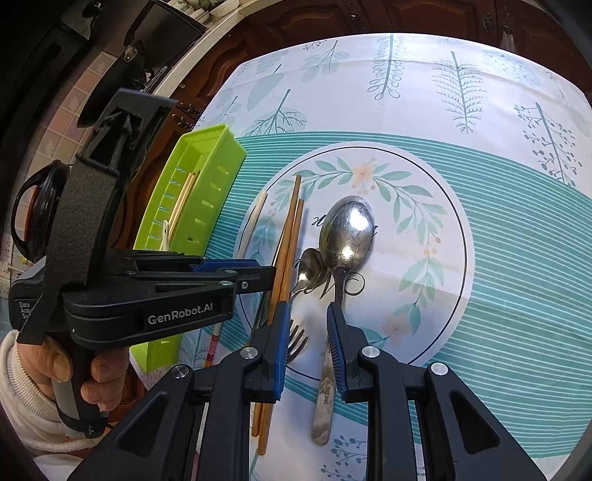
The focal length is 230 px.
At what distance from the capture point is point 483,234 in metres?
0.123

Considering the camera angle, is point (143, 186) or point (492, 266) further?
point (143, 186)

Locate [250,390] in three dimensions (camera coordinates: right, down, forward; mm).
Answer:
(-18, 45, 64)

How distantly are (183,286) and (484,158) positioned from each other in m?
0.223

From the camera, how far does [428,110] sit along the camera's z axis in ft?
0.516

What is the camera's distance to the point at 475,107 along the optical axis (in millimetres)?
136

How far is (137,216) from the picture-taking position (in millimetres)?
404

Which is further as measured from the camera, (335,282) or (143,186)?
(143,186)

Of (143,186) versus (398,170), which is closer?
(398,170)

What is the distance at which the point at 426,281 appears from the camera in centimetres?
13.7

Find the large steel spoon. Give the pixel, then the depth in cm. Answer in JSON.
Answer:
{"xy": [346, 237], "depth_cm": 15.7}

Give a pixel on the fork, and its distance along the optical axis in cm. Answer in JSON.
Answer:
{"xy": [298, 335], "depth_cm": 16.8}

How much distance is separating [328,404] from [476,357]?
0.360ft

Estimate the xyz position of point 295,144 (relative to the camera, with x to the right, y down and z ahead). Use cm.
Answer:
(-1.0, -11.3, 21.4)

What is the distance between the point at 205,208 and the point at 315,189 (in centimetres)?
11.6

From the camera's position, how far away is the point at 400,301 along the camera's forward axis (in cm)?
14.2

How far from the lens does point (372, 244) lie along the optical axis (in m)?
0.159

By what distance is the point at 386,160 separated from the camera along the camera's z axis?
16.7cm

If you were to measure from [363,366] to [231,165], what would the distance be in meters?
0.233

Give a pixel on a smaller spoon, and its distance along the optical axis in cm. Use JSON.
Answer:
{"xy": [309, 268], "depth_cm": 16.7}
